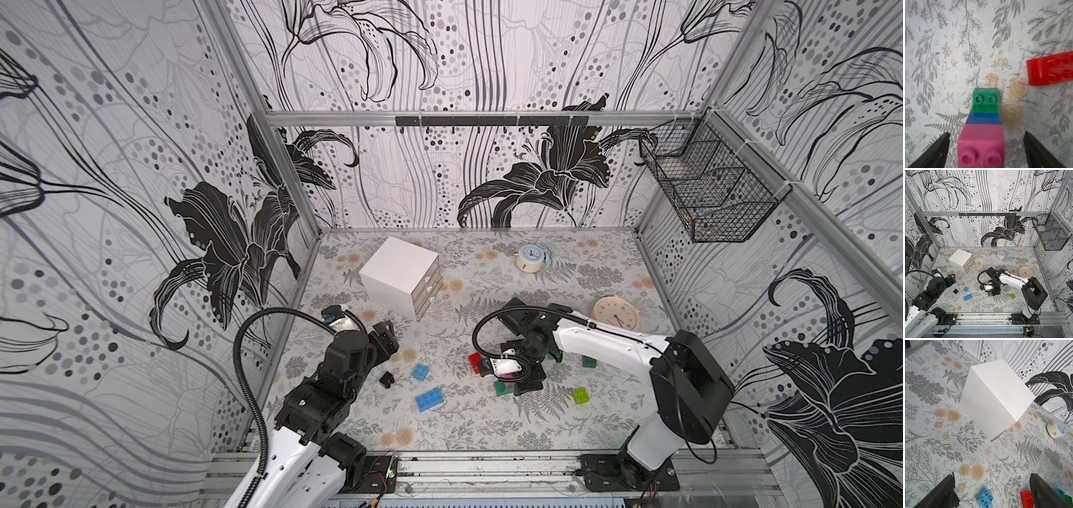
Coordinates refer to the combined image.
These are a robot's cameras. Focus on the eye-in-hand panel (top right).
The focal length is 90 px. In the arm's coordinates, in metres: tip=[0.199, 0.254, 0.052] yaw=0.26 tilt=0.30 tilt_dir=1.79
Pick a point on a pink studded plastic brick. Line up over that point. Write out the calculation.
Pink studded plastic brick: at (981, 138)
Spot straight below the gripper: (986, 115)
Error right in the image ≈ -0.005 m
Error up in the image ≈ 0.022 m, ignoring height (the point only appears below the landing spot because of the viewpoint)
Image right, in the arm's axes = (cos(yaw), sin(yaw)) = (cos(0.26), sin(0.26)) = (0.966, 0.257)
Image up, in the arm's axes = (-sin(yaw), cos(yaw)) = (-0.257, 0.966)
Move = error right × image right + error up × image up = -0.005 × (0.966, 0.257) + 0.022 × (-0.257, 0.966) = (-0.010, 0.020) m
New position = tip + move = (0.199, 0.254) + (-0.010, 0.020) = (0.189, 0.274) m
Length of the move = √((-0.010)² + 0.020²) = 0.022 m
Lined up to begin with (within 0.02 m)? 0.022 ≥ 0.02, so no
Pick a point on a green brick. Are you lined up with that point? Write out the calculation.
Green brick: at (985, 99)
Spot straight below the gripper: (986, 115)
Error right in the image ≈ -0.002 m
Error up in the image ≈ 0.031 m
Image right, in the arm's axes = (cos(yaw), sin(yaw)) = (cos(0.26), sin(0.26)) = (0.966, 0.257)
Image up, in the arm's axes = (-sin(yaw), cos(yaw)) = (-0.257, 0.966)
Move = error right × image right + error up × image up = -0.002 × (0.966, 0.257) + 0.031 × (-0.257, 0.966) = (-0.010, 0.029) m
New position = tip + move = (0.199, 0.254) + (-0.010, 0.029) = (0.189, 0.283) m
Length of the move = √((-0.010)² + 0.029²) = 0.031 m
Lined up (within 0.02 m)? 0.031 ≥ 0.02, so no
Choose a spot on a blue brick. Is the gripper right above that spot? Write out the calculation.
Blue brick: at (984, 118)
Spot straight below the gripper: (986, 115)
Error right in the image ≈ -0.002 m
Error up in the image ≈ 0.022 m, ignoring height (the point only appears below the landing spot because of the viewpoint)
Image right, in the arm's axes = (cos(yaw), sin(yaw)) = (cos(0.26), sin(0.26)) = (0.966, 0.257)
Image up, in the arm's axes = (-sin(yaw), cos(yaw)) = (-0.257, 0.966)
Move = error right × image right + error up × image up = -0.002 × (0.966, 0.257) + 0.022 × (-0.257, 0.966) = (-0.008, 0.021) m
New position = tip + move = (0.199, 0.254) + (-0.008, 0.021) = (0.191, 0.275) m
Length of the move = √((-0.008)² + 0.021²) = 0.022 m
Lined up (within 0.02 m)? 0.022 ≥ 0.02, so no
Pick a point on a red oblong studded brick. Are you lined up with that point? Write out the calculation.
Red oblong studded brick: at (1052, 68)
Spot straight below the gripper: (986, 115)
Error right in the image ≈ 0.073 m
Error up in the image ≈ 0.064 m
Image right, in the arm's axes = (cos(yaw), sin(yaw)) = (cos(0.26), sin(0.26)) = (0.966, 0.257)
Image up, in the arm's axes = (-sin(yaw), cos(yaw)) = (-0.257, 0.966)
Move = error right × image right + error up × image up = 0.073 × (0.966, 0.257) + 0.064 × (-0.257, 0.966) = (0.054, 0.081) m
New position = tip + move = (0.199, 0.254) + (0.054, 0.081) = (0.253, 0.335) m
Length of the move = √(0.054² + 0.081²) = 0.097 m
Lined up (within 0.02 m)? 0.097 ≥ 0.02, so no
